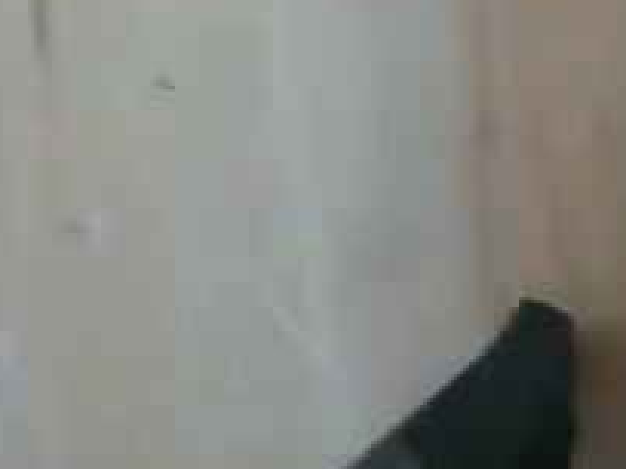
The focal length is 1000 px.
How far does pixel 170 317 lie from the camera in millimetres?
119

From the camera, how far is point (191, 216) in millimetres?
119

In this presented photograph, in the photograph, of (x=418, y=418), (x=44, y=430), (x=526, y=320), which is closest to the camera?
(x=418, y=418)

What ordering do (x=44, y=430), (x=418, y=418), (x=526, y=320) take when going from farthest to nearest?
(x=44, y=430) > (x=526, y=320) > (x=418, y=418)

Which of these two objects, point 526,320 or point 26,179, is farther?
point 26,179

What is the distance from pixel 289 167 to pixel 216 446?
31 mm

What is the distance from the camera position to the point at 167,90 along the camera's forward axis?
12.3 cm

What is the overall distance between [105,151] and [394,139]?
34mm

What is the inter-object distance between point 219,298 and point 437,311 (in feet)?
0.08

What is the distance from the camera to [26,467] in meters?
0.12

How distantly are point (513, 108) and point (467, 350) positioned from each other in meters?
0.03

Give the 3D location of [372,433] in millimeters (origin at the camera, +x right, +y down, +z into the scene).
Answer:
(7, 21, 107)

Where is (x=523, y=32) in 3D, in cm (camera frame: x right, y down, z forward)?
(2.3, -2.3, 11.0)

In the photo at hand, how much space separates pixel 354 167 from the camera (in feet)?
0.37

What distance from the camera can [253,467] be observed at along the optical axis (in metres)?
0.11

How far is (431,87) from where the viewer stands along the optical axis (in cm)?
11.2

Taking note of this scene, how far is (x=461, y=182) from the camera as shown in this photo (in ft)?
0.36

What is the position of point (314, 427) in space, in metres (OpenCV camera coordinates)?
(0.001, 0.020, 0.110)

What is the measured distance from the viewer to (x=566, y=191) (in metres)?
0.10

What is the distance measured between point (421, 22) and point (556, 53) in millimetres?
16

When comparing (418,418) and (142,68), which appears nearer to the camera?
(418,418)

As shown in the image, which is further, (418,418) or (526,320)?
(526,320)
